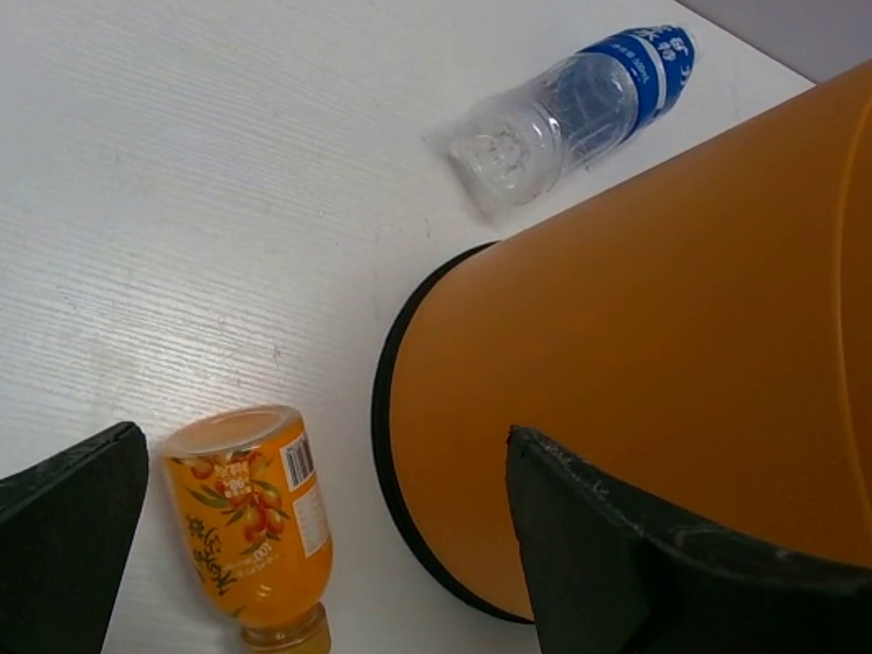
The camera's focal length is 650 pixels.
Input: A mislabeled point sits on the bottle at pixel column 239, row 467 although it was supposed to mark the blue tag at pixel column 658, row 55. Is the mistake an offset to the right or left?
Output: left
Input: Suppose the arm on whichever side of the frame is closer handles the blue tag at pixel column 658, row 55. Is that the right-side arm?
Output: yes
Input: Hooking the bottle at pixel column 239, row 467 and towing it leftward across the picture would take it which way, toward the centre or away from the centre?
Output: away from the centre
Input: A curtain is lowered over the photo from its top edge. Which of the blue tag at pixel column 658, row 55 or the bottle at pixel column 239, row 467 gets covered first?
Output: the blue tag
